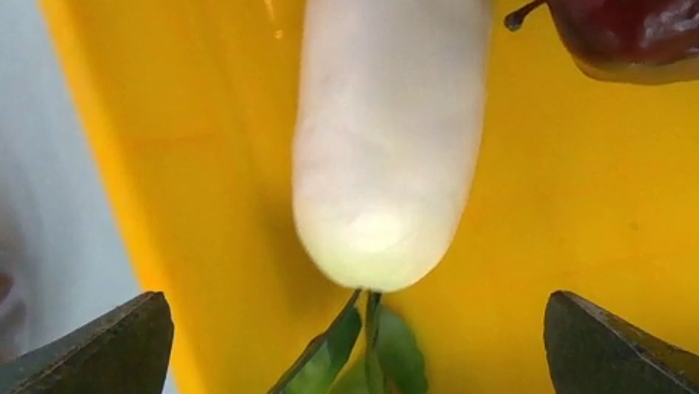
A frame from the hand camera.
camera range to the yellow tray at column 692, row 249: 203 mm
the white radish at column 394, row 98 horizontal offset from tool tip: 10 mm right
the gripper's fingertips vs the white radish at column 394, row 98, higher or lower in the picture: lower
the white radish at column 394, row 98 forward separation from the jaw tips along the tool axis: 57 mm
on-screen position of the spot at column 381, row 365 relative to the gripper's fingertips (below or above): below
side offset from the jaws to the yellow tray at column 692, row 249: 107 mm right
